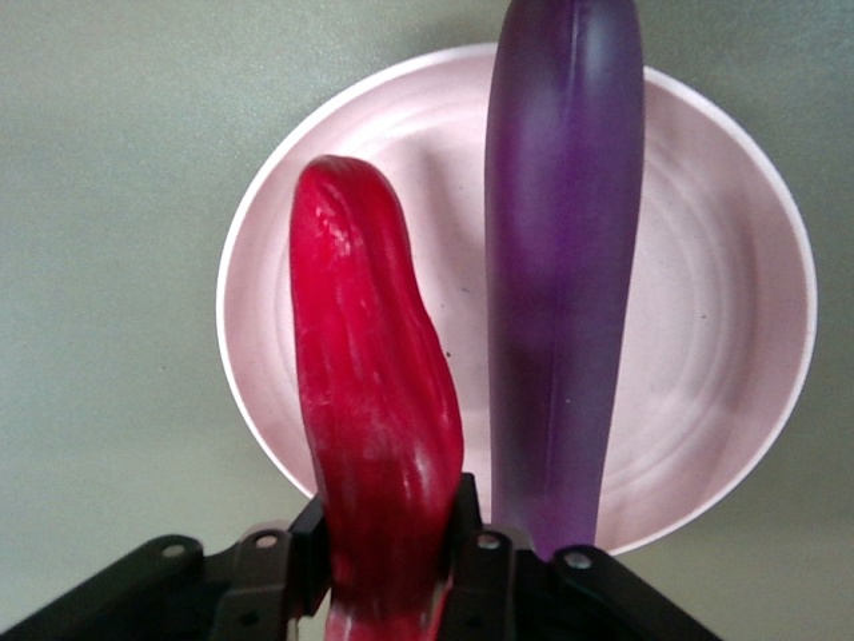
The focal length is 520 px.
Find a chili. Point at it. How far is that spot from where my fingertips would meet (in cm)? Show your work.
Where the fingertips would meet: at (398, 521), depth ≈ 16.4 cm
Chili: at (372, 428), depth ≈ 11.3 cm
Ahead = object depth − fingertip depth = 11.3 − 16.4 = -5.1 cm
Right of the fingertips ≈ -0.2 cm
Down from the fingertips ≈ -4.0 cm
Distance = √(ahead² + right² + down²) = √((-5.1)² + (-0.2)² + (-4.0)²) = 6.5 cm
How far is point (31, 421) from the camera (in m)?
0.252
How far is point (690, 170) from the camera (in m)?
0.157
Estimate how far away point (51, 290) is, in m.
0.217
